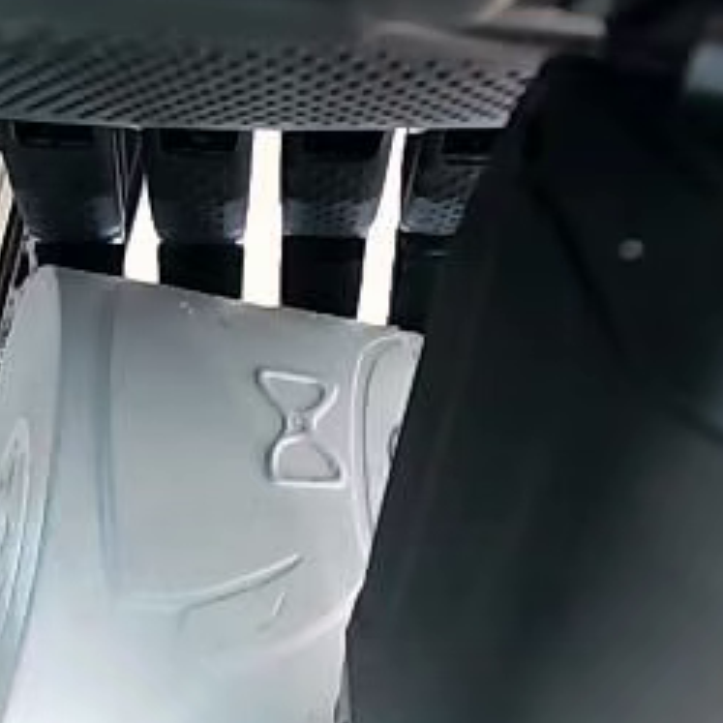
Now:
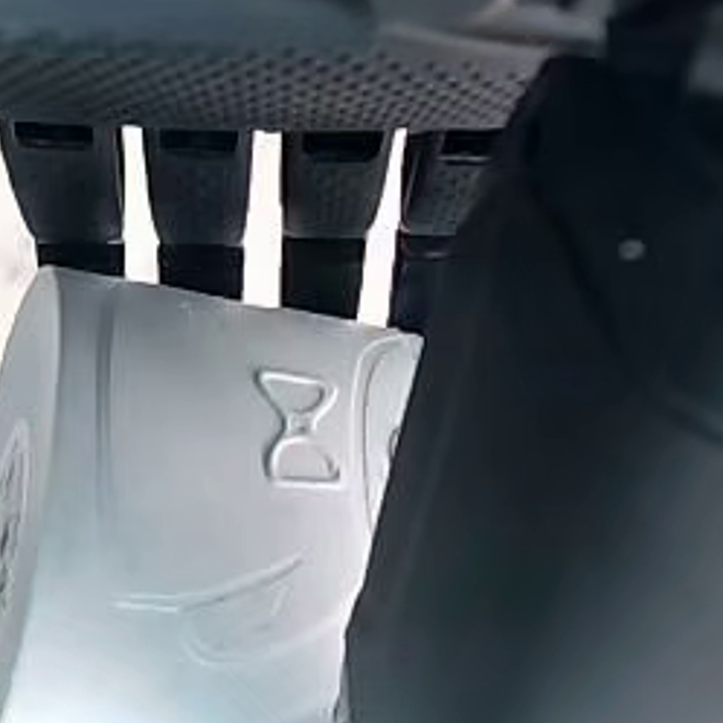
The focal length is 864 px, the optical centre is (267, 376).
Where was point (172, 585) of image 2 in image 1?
moved
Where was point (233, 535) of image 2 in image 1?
moved
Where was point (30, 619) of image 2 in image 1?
moved
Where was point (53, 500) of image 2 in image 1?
moved
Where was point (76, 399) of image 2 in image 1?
moved
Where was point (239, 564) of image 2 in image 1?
moved
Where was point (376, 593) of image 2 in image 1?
on the gripper
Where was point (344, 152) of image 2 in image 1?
on the gripper
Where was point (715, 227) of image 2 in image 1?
on the gripper
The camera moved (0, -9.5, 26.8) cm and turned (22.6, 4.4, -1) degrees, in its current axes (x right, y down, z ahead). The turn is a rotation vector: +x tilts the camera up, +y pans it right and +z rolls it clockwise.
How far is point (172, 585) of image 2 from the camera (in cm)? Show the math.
Same point in image 1: it moved, so can't triangulate
Estimated depth ≈ 10.4 cm
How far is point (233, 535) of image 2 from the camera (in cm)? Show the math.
Same point in image 1: it moved, so can't triangulate
Estimated depth ≈ 10.7 cm
